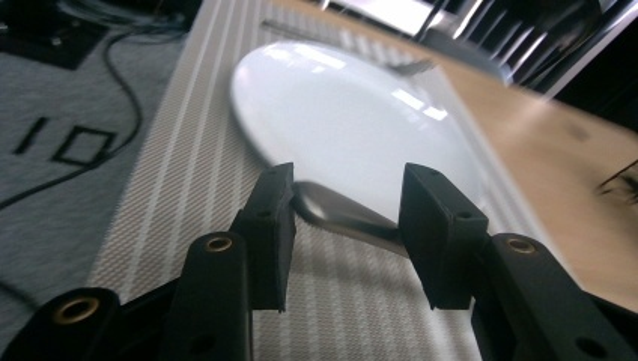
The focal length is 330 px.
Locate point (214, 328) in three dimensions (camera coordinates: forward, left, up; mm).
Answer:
(50, 16, -23)

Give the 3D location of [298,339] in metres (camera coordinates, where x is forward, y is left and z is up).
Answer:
(0.138, 0.009, -0.067)

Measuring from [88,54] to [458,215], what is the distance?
1.344 m

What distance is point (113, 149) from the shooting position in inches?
34.44

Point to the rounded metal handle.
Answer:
[339,215]

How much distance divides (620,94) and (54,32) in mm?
2043

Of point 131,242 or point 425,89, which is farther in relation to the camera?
point 425,89

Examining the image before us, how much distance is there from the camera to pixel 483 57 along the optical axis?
1280 millimetres

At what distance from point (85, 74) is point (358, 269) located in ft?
3.882

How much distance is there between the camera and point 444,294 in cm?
8.1

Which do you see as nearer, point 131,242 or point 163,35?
point 131,242

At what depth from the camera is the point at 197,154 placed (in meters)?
0.184

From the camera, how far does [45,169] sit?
2.522 feet

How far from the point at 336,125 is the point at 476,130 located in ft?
0.625

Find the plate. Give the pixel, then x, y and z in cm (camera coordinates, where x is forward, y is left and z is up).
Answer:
(354, 119), at (26.9, -2.9, 5.1)

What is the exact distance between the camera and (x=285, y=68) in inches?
10.63

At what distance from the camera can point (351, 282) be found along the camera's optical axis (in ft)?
0.546

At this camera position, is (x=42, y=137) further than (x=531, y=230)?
Yes

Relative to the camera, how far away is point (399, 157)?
10.14 inches
